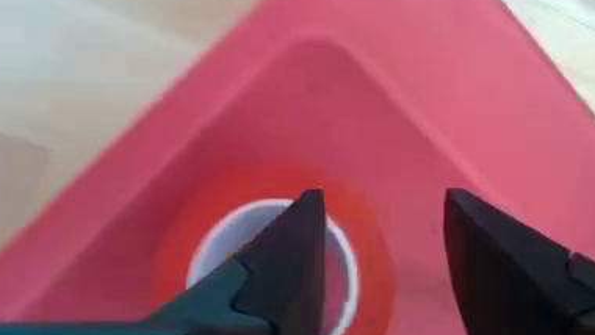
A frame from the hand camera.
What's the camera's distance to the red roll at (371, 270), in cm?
13.1 centimeters

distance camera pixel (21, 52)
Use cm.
15.0 centimeters

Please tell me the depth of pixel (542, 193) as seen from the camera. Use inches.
7.3 inches

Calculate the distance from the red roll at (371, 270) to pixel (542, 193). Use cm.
9.3 centimeters

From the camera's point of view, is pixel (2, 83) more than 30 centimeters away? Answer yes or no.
No

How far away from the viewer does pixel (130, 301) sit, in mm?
158 millimeters

